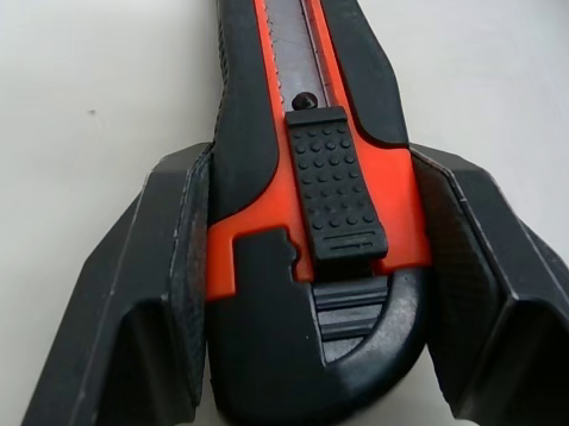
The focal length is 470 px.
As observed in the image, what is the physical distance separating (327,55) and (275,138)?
24mm

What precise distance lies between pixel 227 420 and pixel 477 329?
0.122 feet

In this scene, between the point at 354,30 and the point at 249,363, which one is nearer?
the point at 249,363

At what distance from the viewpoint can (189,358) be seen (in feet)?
0.21

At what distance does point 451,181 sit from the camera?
2.73 inches

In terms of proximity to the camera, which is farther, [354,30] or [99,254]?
[354,30]

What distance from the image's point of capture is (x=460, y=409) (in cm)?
6.9

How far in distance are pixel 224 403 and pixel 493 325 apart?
0.04m

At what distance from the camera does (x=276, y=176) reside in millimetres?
80

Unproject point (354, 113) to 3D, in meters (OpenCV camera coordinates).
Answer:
(0.013, -0.018, 0.086)

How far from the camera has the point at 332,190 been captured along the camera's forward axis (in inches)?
3.03

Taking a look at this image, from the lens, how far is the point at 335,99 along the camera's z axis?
88 millimetres

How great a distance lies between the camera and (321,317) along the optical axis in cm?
7.1

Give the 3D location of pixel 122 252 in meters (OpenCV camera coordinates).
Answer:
(-0.022, 0.005, 0.063)

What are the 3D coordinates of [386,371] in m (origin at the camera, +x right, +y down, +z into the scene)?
(0.014, 0.023, 0.068)

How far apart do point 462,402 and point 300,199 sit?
1.51 inches

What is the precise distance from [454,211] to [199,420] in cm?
5.3

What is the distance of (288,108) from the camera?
3.50 inches

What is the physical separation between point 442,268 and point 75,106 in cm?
10.3

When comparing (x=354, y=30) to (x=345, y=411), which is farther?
(x=354, y=30)

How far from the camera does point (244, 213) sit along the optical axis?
77mm
